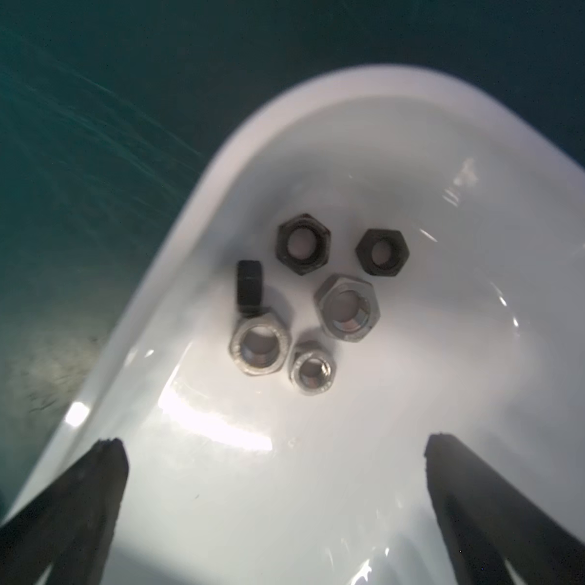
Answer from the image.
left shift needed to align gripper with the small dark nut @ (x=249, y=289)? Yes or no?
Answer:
Yes
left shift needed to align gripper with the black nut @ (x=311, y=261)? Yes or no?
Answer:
No
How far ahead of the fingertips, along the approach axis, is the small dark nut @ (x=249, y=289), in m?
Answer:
0.054 m
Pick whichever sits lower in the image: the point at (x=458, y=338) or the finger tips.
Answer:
The finger tips
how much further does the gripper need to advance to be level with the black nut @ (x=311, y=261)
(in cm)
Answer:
6.0 cm
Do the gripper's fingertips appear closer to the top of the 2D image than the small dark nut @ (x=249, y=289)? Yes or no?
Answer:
No
